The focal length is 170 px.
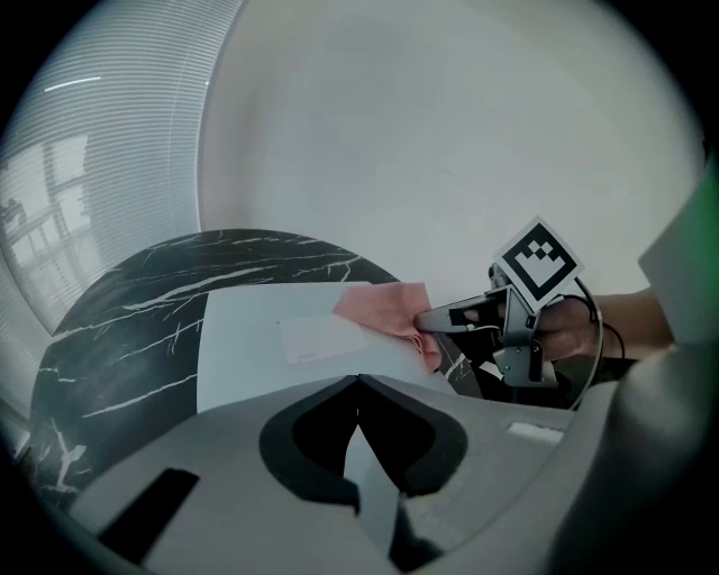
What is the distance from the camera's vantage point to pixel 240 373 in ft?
0.39

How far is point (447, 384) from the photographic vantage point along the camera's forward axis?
173mm

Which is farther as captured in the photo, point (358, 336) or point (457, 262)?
point (457, 262)

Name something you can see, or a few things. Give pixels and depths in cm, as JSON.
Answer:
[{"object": "cloth", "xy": [383, 310], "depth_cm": 22.1}, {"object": "sheet", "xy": [269, 337], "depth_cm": 15.3}]

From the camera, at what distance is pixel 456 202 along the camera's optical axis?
541mm

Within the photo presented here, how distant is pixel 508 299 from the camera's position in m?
0.12

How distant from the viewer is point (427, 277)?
71.5cm

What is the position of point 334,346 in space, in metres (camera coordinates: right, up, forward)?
(-0.026, -0.060, 0.171)

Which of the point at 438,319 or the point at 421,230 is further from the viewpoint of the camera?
the point at 421,230

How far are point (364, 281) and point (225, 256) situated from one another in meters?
0.33

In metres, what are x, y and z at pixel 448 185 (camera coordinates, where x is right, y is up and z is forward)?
(0.330, 0.382, 0.526)

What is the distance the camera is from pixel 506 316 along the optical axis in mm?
126

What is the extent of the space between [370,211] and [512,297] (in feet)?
2.19

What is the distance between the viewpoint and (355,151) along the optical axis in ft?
1.94

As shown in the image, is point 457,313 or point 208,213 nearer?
point 457,313

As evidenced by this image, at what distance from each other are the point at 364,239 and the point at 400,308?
0.58 metres

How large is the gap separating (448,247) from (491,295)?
0.56m

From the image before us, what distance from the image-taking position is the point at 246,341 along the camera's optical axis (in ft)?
0.46
